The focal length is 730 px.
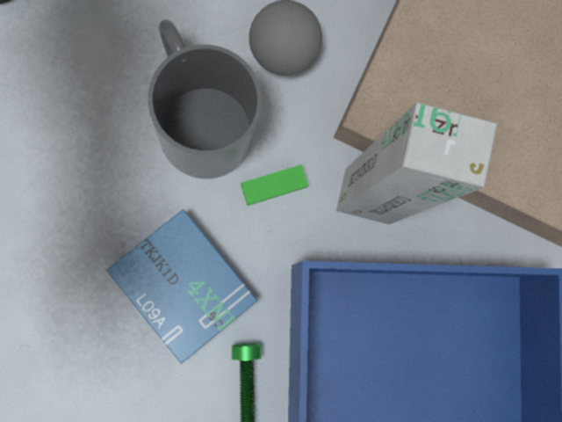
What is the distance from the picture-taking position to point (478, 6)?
0.57m

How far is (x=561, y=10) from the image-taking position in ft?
1.88

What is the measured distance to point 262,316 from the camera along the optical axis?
1.861ft

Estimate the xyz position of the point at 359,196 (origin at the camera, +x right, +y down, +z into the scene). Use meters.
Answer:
(0.053, -0.010, 0.492)

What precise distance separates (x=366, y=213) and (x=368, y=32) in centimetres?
15.5

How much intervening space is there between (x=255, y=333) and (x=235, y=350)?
0.090ft

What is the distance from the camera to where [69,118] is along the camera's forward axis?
57.0cm

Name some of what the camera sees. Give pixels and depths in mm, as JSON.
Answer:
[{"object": "block", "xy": [274, 185], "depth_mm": 570}, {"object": "mug", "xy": [203, 106], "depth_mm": 577}, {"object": "box", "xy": [418, 164], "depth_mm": 378}]

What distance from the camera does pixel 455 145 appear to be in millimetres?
381

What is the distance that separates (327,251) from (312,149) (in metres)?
0.08

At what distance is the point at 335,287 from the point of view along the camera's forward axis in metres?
0.57

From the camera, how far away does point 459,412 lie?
57.0 centimetres

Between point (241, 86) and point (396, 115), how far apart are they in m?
0.12

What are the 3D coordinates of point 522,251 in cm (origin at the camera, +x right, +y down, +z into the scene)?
(19.5, 3.3, 59.2)

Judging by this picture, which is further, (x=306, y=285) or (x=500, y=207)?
(x=500, y=207)

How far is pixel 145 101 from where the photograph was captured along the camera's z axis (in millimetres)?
577

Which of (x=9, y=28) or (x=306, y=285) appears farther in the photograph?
(x=9, y=28)

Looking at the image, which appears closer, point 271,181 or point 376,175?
point 376,175
